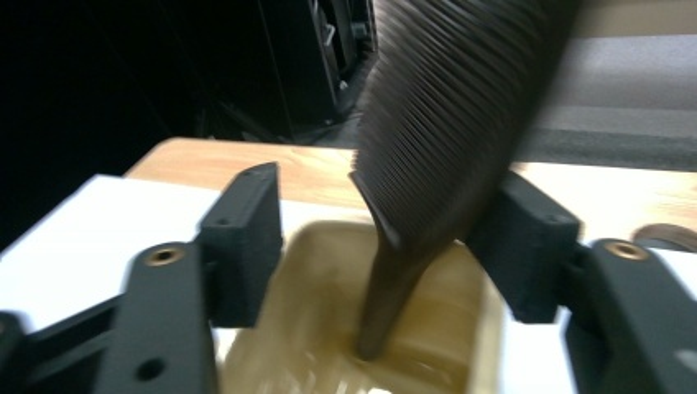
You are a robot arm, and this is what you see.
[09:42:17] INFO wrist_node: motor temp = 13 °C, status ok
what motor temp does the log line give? 13 °c
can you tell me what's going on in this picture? a dark brown, comb-like object is between two black gripper jaws, with its narrow end over a yellowish container on a table.
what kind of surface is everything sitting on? it's a light wooden tabletop partly covered with something white and flat.
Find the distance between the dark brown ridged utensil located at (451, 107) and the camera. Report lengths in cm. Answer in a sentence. That's 7.8 cm.
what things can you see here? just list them dark brown comb, yellowish container, white sheet, gripper jaws
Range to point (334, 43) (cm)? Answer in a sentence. Its depth is about 152.0 cm.
